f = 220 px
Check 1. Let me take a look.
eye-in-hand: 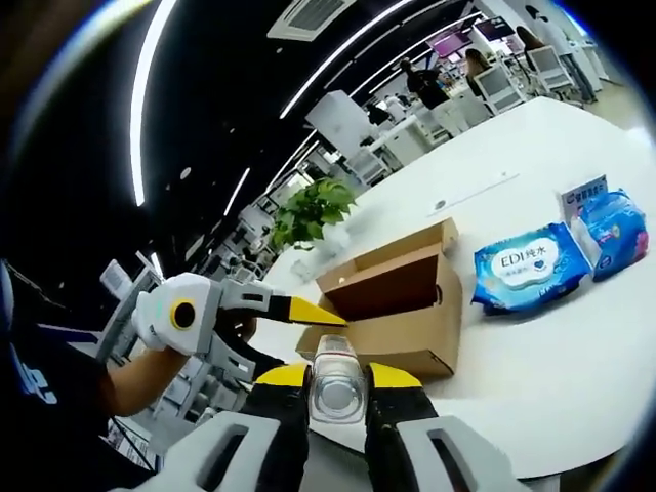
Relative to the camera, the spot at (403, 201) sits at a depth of 759 mm.
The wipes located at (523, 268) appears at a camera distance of 212 mm.
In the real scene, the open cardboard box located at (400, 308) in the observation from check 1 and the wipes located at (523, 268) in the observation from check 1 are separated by 246 mm, point to point.
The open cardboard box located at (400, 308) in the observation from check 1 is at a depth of 406 mm.
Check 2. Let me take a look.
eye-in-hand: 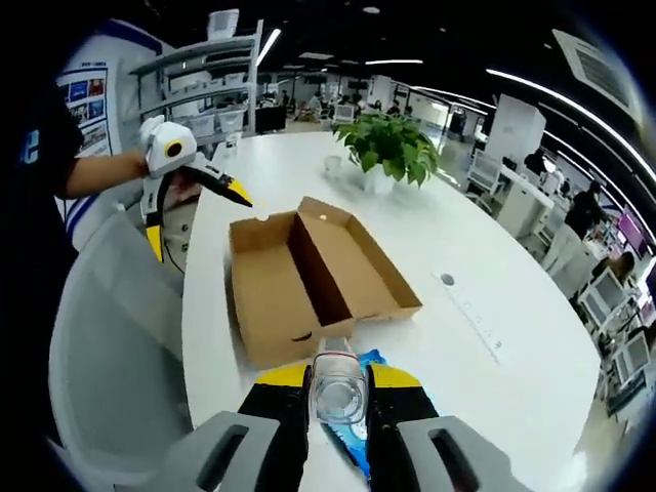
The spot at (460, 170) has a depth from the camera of 3537 mm.
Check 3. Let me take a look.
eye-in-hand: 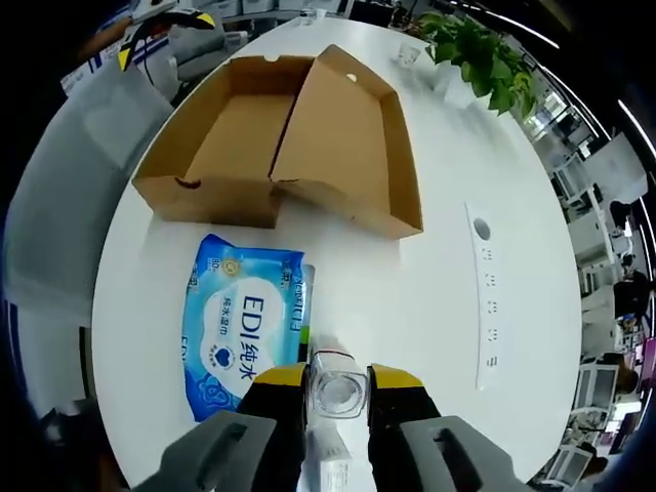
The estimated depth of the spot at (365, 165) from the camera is 246 mm.
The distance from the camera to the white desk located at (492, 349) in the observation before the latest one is 360 mm.
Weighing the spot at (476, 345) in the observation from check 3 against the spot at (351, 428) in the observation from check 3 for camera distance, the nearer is the spot at (351, 428) in the observation from check 3.
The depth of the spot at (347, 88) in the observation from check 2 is 4849 mm.
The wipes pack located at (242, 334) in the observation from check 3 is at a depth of 165 mm.
